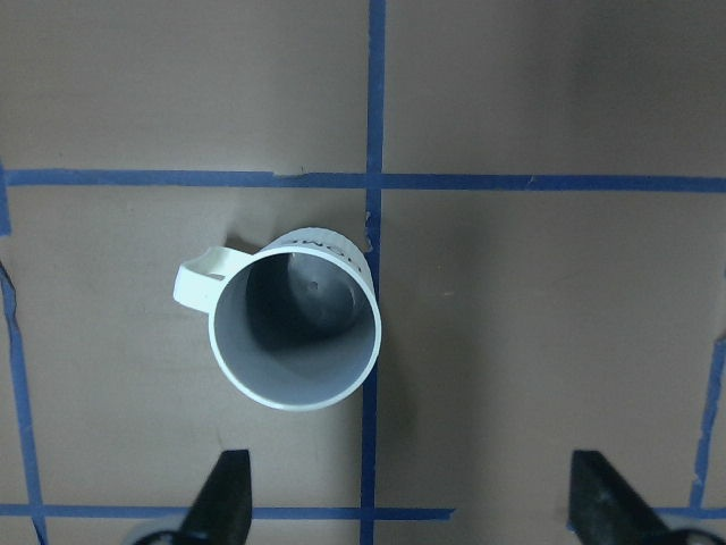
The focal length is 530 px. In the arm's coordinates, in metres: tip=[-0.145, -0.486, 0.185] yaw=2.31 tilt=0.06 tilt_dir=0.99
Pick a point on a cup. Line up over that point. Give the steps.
Cup: at (290, 307)
Spot straight below the gripper: (382, 311)
Error right in the image ~ -0.061 m
Error up in the image ~ 0.006 m
Image right, in the arm's axes = (cos(yaw), sin(yaw)) = (cos(2.31), sin(2.31)) = (-0.674, 0.739)
Image up, in the arm's axes = (-sin(yaw), cos(yaw)) = (-0.739, -0.674)
Move = error right * image right + error up * image up = -0.061 * (-0.674, 0.739) + 0.006 * (-0.739, -0.674) = (0.037, -0.049) m
Goal = tip + move = (-0.145, -0.486) + (0.037, -0.049) = (-0.108, -0.535) m
Length of the move = sqrt(0.037**2 + (-0.049)**2) = 0.061 m
Already lined up (within 0.02 m)? 0.061 >= 0.02, so no
